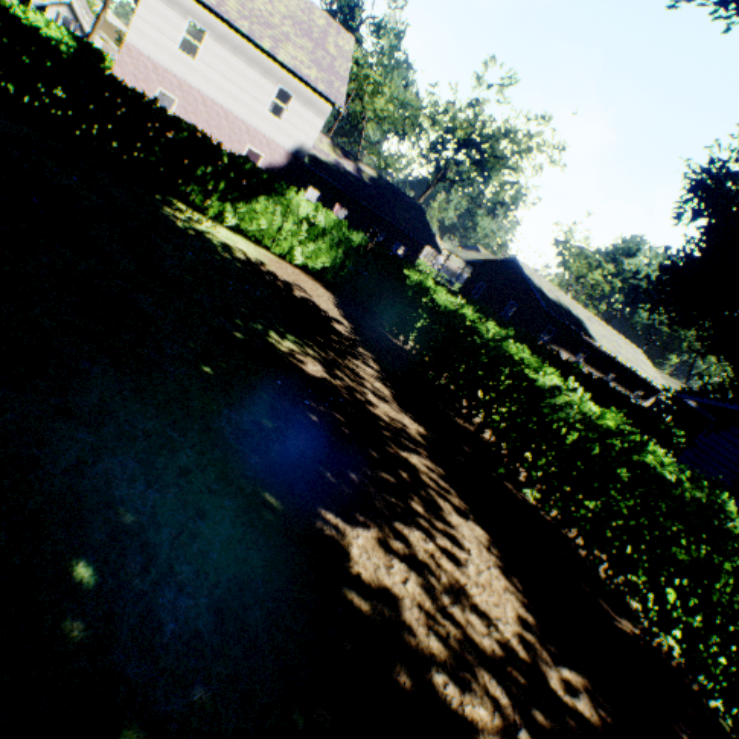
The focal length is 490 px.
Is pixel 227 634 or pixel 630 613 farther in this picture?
pixel 630 613

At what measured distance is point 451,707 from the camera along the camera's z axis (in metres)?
3.92

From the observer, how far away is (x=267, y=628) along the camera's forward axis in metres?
3.52

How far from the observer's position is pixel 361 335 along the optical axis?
13.9 metres

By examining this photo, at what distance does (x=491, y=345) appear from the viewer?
1135cm

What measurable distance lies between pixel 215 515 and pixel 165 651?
1.35m

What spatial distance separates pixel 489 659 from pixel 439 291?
11329mm

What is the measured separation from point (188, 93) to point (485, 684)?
93.4 ft

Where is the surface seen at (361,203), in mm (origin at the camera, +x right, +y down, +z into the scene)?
(-535, -10408, 30602)

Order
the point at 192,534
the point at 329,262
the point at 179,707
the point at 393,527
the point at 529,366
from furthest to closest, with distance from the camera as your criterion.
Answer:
the point at 329,262 → the point at 529,366 → the point at 393,527 → the point at 192,534 → the point at 179,707

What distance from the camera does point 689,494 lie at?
272 inches

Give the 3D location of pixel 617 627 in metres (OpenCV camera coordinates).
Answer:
(3.51, 3.65, 7.06)

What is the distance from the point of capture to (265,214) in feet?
52.6

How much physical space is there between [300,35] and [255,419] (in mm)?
28628

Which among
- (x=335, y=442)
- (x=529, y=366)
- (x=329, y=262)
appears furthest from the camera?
(x=329, y=262)

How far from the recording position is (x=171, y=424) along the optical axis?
4.97 meters

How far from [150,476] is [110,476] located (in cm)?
34

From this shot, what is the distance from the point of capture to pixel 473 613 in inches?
206

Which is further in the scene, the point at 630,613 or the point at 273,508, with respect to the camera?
the point at 630,613

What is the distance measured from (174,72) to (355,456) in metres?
25.5

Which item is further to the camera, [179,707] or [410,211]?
[410,211]

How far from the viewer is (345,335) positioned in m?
12.8

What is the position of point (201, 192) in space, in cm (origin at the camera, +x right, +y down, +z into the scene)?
(-530, -557, 1516)
